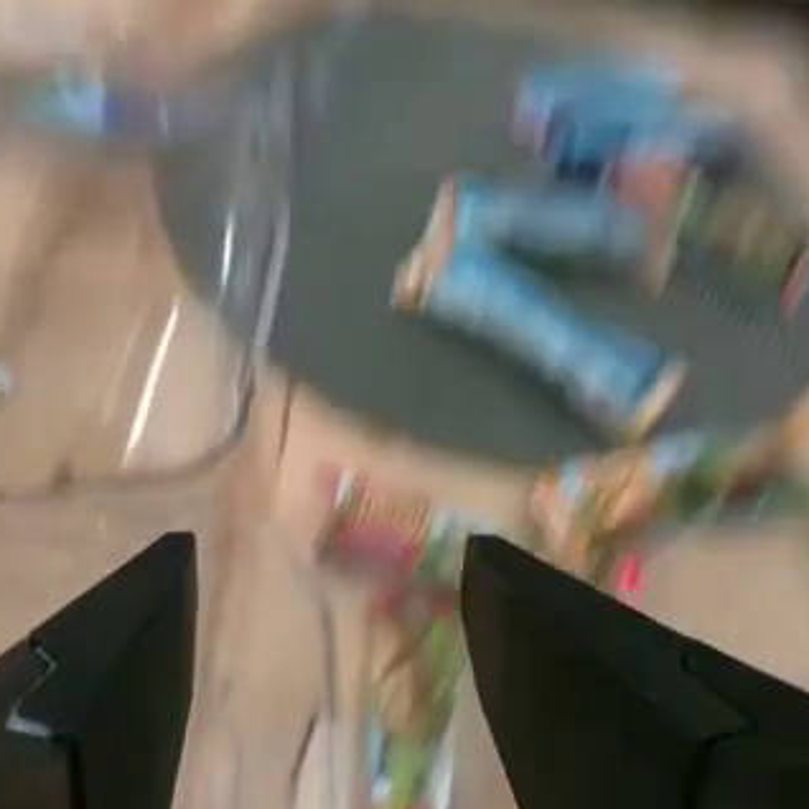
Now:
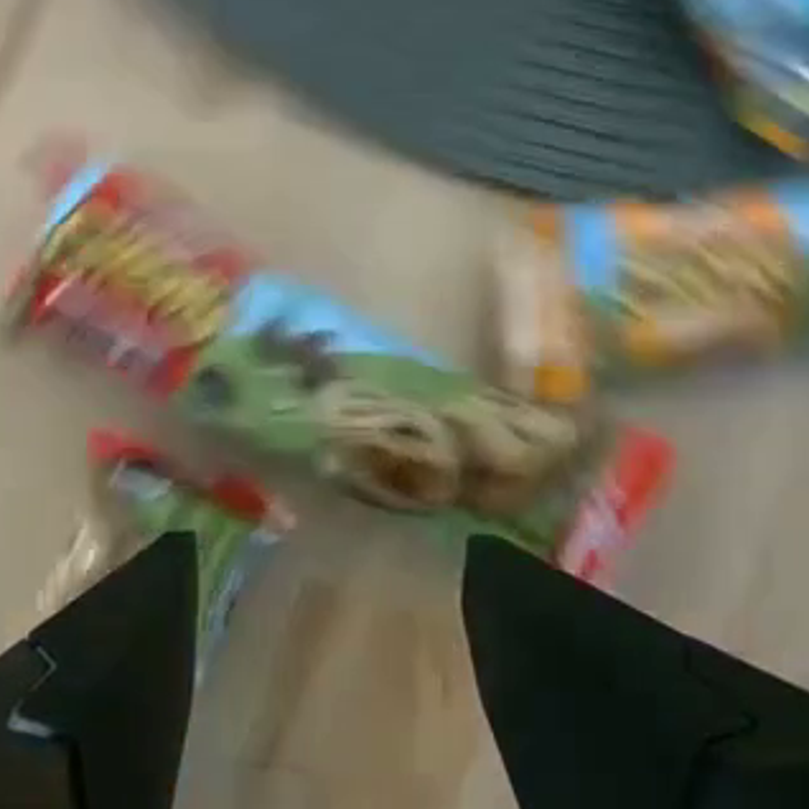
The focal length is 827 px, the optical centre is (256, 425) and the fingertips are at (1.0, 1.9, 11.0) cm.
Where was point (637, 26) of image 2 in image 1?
[547, 401]
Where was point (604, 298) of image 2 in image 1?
[584, 507]
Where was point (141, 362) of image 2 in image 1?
[394, 558]
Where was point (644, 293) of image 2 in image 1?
[599, 503]
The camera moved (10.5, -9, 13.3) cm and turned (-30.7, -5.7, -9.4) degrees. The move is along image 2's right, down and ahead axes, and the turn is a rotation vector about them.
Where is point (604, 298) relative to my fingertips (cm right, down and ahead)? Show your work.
Match in image 1: (584, 507)
Lens distortion: small
With the camera's turn undone = (584, 507) rotated by (30.7, 5.7, 9.4) degrees = (735, 104)
Shift in y = 104 - 298 = -194 px
Pixels from centre = 104 - 425 = -321 px
Depth = (focal length * move down - pixels from centre * move ahead) / shift = (827 * (-9) - (-321) * 13.3) / (-194) = (-7443 - (-4269.3)) / (-194) = -3173.7 / (-194) = 16.4 cm
Right of the camera = (x - centre x) * depth / focal length = (604 - 256) * 16.4 / 827 = 6.9 cm
Down from the camera = (y - centre y) * depth / focal length = (298 - 425) * 16.4 / 827 = -2.5 cm
Offset = (right, down, depth) - fingertips = (6.9, -2.5, 16.4) - (1.0, 1.9, 11.0) = (5.9, -4.4, 5.4) cm
Would the fingertips close on that exact spot? no
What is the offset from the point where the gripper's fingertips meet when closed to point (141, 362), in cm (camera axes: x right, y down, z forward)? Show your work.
Match in image 1: (394, 558)
Lens distortion: small
With the camera's turn undone = (394, 558) rotated by (30.7, 5.7, 9.4) degrees = (505, 129)
Shift in x = 505 - 141 = 364 px
Pixels from centre = 505 - 256 = 249 px
Depth = (focal length * move right - pixels from centre * move ahead) / shift = (827 * 10.5 - 249 * 13.3) / 364 = (8683.5 - 3311.7) / 364 = 5371.8 / 364 = 14.8 cm
Right of the camera = (x - centre x) * depth / focal length = (141 - 256) * 14.8 / 827 = -2.1 cm
Down from the camera = (y - centre y) * depth / focal length = (362 - 425) * 14.8 / 827 = -1.1 cm
Offset = (right, down, depth) - fingertips = (-2.1, -1.1, 14.8) - (1.0, 1.9, 11.0) = (-3.1, -3.0, 3.8) cm
Would the fingertips close on that exact spot? no
